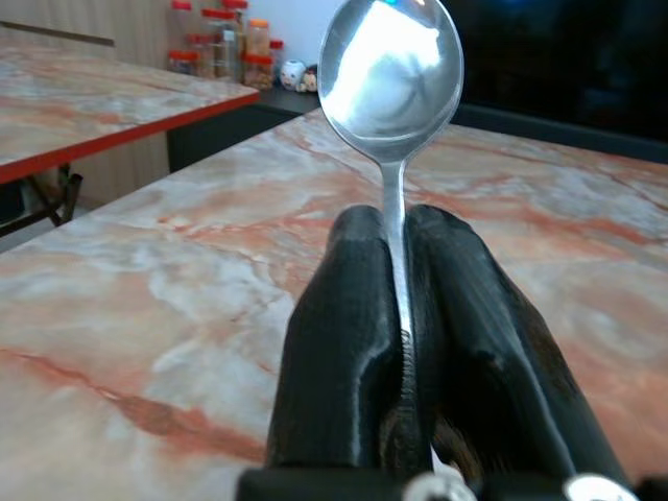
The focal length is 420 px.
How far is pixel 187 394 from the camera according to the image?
0.642ft

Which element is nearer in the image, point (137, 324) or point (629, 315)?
point (137, 324)

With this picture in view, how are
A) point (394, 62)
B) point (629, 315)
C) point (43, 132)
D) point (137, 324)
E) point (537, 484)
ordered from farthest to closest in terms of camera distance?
point (43, 132)
point (629, 315)
point (137, 324)
point (394, 62)
point (537, 484)

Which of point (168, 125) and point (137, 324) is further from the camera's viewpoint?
point (168, 125)

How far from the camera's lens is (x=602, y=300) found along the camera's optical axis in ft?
0.979

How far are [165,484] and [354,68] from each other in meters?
0.161

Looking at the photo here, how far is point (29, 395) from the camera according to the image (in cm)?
18.8

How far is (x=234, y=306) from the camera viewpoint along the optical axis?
9.95 inches

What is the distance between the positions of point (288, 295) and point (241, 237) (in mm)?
81

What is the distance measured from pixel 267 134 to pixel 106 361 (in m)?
0.420

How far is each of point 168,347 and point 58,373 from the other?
0.049m

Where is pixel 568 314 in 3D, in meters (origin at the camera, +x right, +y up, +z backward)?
(0.156, -0.045, -0.279)

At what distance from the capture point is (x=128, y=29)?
1226 mm

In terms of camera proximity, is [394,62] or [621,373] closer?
[394,62]

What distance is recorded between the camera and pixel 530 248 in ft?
1.169

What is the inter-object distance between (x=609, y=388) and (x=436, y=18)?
0.213 meters

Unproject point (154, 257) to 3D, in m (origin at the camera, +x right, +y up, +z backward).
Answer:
(-0.123, -0.007, -0.290)

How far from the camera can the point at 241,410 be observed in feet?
0.626

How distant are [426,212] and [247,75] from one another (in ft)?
4.976

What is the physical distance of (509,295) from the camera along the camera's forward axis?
0.222ft

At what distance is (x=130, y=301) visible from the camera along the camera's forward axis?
24.9cm

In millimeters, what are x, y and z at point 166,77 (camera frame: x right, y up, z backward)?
(-327, 329, -823)

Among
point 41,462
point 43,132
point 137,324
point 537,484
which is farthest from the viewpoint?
point 43,132
